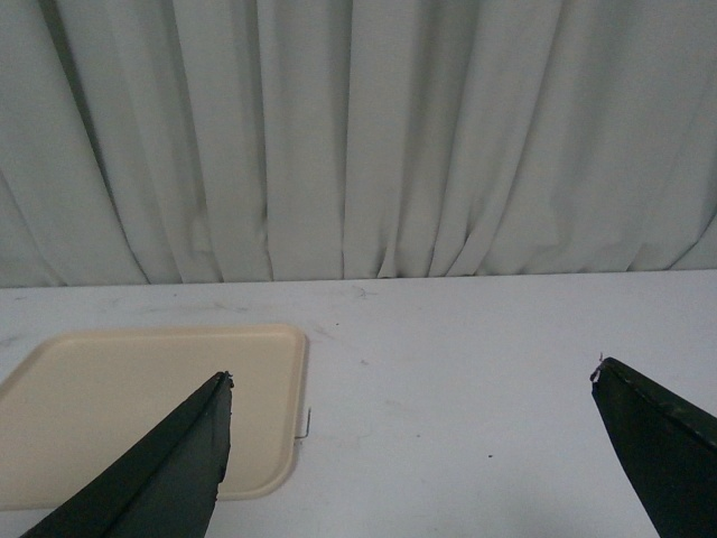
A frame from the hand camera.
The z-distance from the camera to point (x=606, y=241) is 24.5 in.
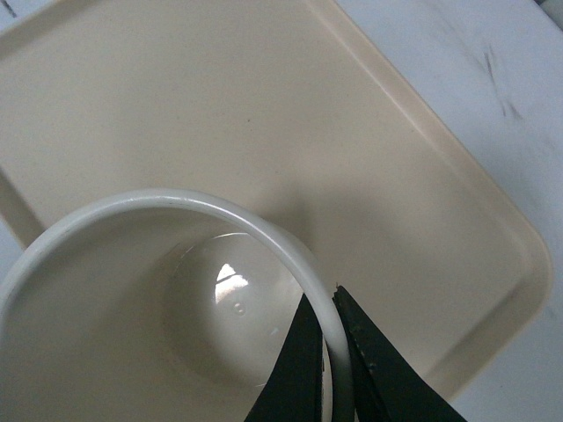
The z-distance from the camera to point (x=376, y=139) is 8.5 in.
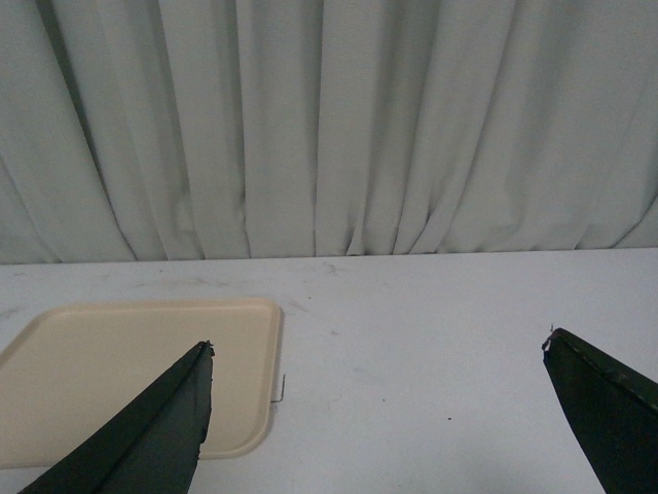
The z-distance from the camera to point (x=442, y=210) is 23.2 in.
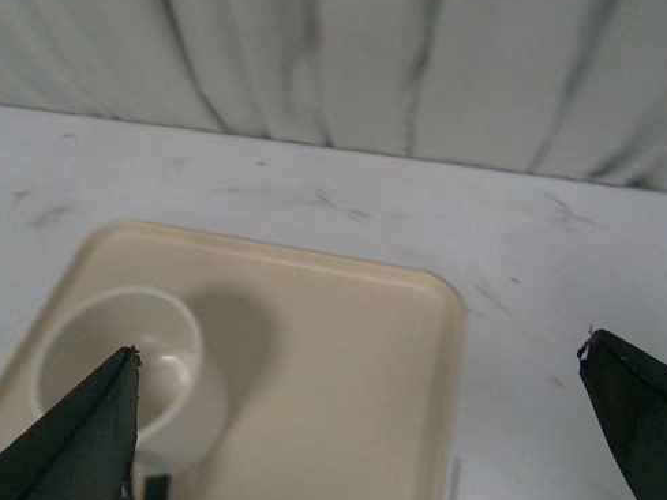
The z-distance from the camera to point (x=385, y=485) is 13.1 in.
